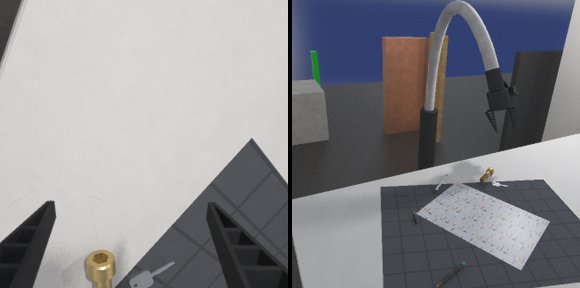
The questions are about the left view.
(1) Does the key located at (145, 277) appear deeper in the image than the bolt located at (101, 277)?
Solution: Yes
(2) Distance of point (100, 240) from the lens? I need it in cm.
Solution: 27.7 cm
(3) Checking: how far is point (156, 151) from my camera right now? I need it in cm.
Solution: 26.9 cm
(4) the camera and point (68, 111) more than 11 cm apart?
Solution: Yes
(5) Is it point (53, 151) or point (15, 43) that's farther from the camera?
Solution: Point (53, 151)
